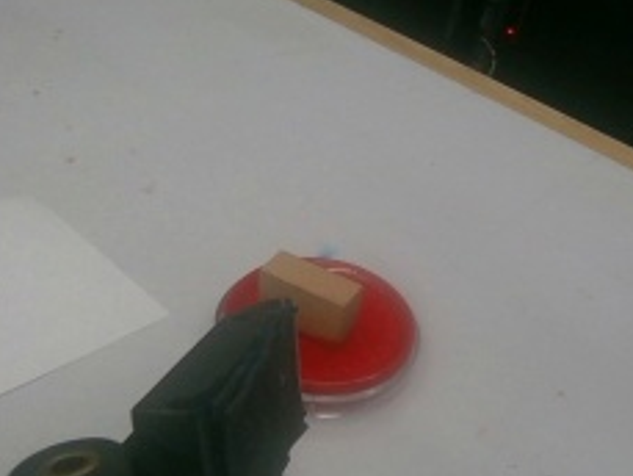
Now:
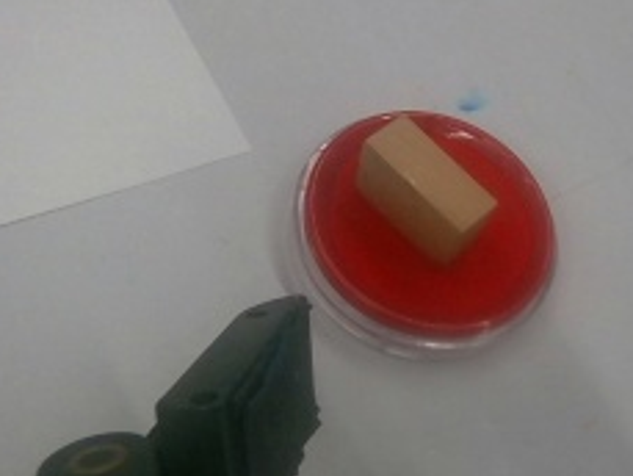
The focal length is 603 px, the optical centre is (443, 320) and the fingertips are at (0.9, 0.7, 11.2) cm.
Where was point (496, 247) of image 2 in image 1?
[372, 328]
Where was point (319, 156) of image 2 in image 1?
[225, 297]
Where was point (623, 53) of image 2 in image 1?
[421, 200]
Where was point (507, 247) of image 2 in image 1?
[380, 326]
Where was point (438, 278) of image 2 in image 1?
[336, 353]
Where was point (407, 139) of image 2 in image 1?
[288, 260]
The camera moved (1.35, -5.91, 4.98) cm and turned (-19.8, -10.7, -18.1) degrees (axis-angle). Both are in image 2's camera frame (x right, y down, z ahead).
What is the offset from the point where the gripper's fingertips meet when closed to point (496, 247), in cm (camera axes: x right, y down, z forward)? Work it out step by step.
In image 1: (372, 328)
Lens distortion: small
Without the rotation = (372, 328) rotated by (19.8, 10.7, 18.1) degrees = (519, 109)
Parallax in y = 109 − 247 = -138 px
Pixels from centre = 109 − 320 = -211 px
Depth = (focal length × move down − pixels from centre × move ahead) ÷ parallax = (603 × (-5.91) − (-211) × 4.98) ÷ (-138) = (-3563.73 − (-1050.78)) ÷ (-138) = -2512.95 ÷ (-138) = 18.2 cm
Right of the camera = (x − centre x) × depth ÷ focal length = (496 − 443) × 18.2 ÷ 603 = 1.6 cm
Down from the camera = (y − centre y) × depth ÷ focal length = (247 − 320) × 18.2 ÷ 603 = -2.2 cm
Offset = (right, down, depth) − fingertips = (1.6, -2.2, 18.2) − (0.9, 0.7, 11.2) = (0.7, -2.9, 7.0) cm
Between the fingers? no
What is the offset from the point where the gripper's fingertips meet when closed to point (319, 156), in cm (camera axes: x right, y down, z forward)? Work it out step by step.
In image 1: (225, 297)
Lens distortion: small
Without the rotation = (225, 297) rotated by (19.8, 10.7, 18.1) degrees = (383, 32)
Parallax in y = 32 − 156 = -124 px
Pixels from centre = 32 − 320 = -288 px
Depth = (focal length × move down − pixels from centre × move ahead) ÷ parallax = (603 × (-5.91) − (-288) × 4.98) ÷ (-124) = (-3563.73 − (-1434.24)) ÷ (-124) = -2129.49 ÷ (-124) = 17.2 cm
Right of the camera = (x − centre x) × depth ÷ focal length = (319 − 443) × 17.2 ÷ 603 = -3.5 cm
Down from the camera = (y − centre y) × depth ÷ focal length = (156 − 320) × 17.2 ÷ 603 = -4.7 cm
Offset = (right, down, depth) − fingertips = (-3.5, -4.7, 17.2) − (0.9, 0.7, 11.2) = (-4.4, -5.4, 6.0) cm
Between the fingers? no
